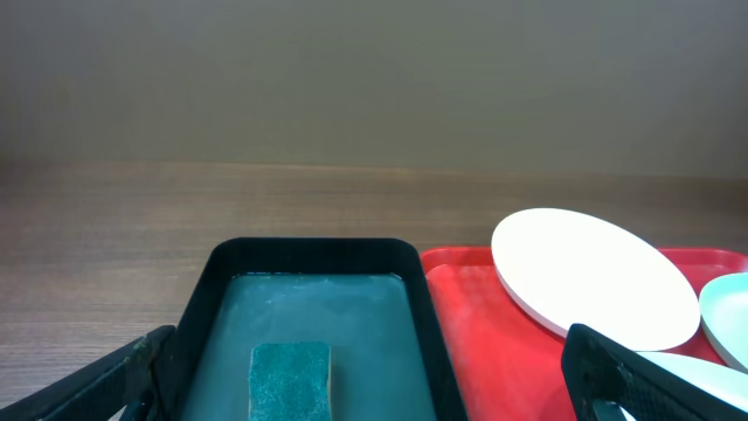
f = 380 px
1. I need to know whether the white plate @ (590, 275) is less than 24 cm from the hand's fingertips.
no
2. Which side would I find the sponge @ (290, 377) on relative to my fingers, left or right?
It's left for the sponge @ (290, 377).
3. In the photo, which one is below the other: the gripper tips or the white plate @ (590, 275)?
In the photo, the gripper tips are below the white plate @ (590, 275).
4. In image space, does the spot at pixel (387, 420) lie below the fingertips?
Yes.
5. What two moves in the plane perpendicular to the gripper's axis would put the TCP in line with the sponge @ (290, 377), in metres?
Go 0.054 m to the left and 0.131 m down.
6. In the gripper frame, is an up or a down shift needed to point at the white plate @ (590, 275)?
You'd move down.
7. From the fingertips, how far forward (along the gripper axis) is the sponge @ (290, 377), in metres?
The sponge @ (290, 377): 0.101 m.
